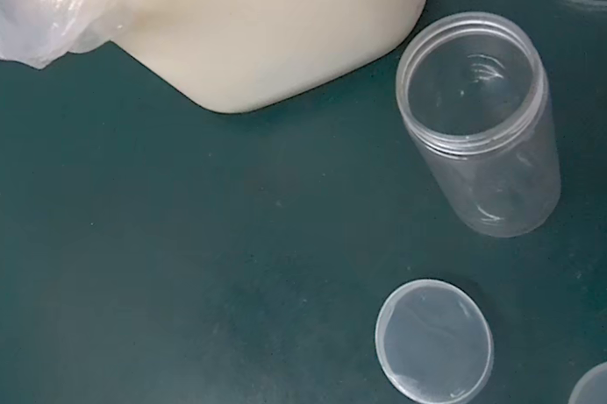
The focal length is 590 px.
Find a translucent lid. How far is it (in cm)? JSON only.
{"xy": [432, 330], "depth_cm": 29.6}
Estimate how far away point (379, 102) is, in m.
0.370
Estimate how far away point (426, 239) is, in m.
0.322
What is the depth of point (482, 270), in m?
0.303
